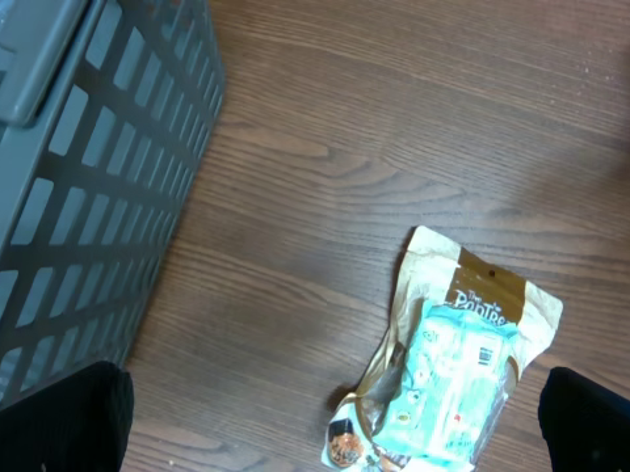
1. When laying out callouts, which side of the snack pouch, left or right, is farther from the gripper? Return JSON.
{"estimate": "right"}
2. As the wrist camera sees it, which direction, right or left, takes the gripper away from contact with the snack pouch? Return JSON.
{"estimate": "left"}
